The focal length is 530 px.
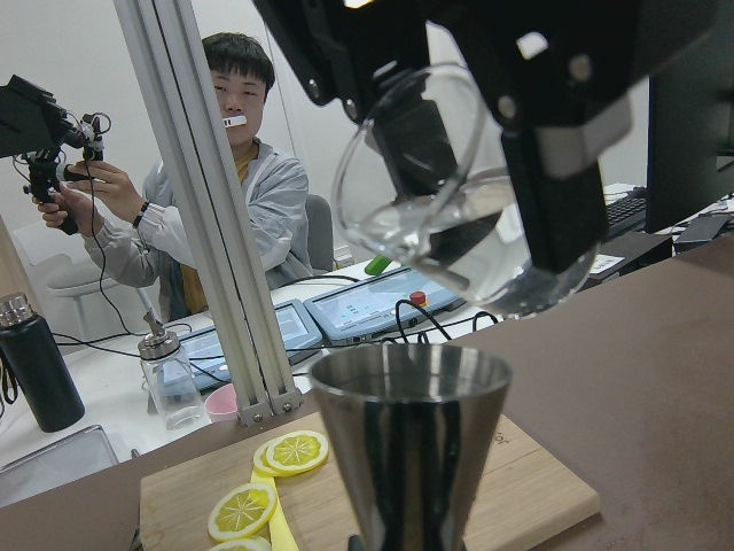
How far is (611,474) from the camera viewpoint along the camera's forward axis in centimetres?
42.5

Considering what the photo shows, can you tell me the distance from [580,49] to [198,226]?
0.455 metres

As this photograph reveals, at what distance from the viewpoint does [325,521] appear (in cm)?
41.4

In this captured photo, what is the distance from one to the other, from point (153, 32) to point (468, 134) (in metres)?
0.418

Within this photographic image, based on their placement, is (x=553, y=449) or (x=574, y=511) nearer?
(x=574, y=511)

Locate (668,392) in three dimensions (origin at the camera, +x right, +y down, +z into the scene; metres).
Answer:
(0.286, 0.108, 0.506)

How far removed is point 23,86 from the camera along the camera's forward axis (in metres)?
0.948

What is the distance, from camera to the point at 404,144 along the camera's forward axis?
0.149 m

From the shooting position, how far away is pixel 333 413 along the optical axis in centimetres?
11.3

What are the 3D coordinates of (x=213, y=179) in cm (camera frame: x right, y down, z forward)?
(-14.5, -9.3, 50.2)

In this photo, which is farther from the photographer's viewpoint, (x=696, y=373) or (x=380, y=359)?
(x=696, y=373)

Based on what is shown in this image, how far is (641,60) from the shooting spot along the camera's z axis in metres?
0.097

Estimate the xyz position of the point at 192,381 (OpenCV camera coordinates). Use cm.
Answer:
(-24.4, 14.3, 74.0)

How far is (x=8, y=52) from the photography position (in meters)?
1.994

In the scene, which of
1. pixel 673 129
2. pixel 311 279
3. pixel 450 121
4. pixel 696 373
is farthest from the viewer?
pixel 311 279

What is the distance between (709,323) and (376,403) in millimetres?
634

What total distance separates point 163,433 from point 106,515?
12.30 inches

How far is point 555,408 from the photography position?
517mm

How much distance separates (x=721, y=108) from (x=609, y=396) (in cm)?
61.3

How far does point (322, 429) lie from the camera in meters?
0.524

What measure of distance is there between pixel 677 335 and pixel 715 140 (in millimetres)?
457

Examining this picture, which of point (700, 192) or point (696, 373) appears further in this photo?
point (700, 192)

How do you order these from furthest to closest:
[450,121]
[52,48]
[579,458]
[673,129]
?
1. [52,48]
2. [673,129]
3. [579,458]
4. [450,121]
